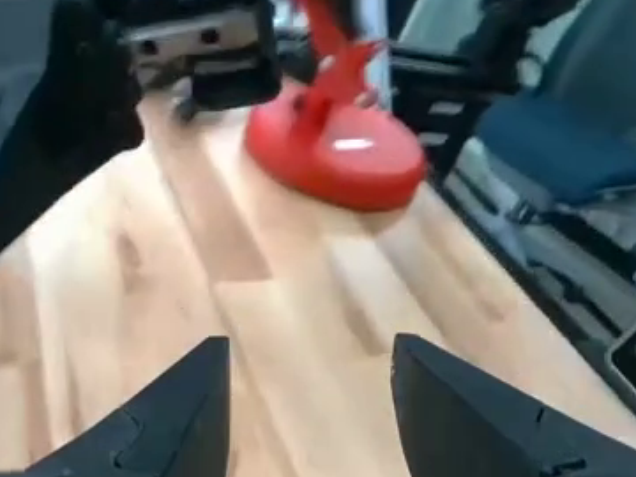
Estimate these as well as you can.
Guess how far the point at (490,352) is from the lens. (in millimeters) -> 350 mm
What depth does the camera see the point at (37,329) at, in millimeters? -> 256 mm
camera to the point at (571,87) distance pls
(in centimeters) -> 196.6 cm
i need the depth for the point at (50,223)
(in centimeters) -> 31.4 cm
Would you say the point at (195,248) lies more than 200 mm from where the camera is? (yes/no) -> yes
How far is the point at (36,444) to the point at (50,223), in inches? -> 5.6 in
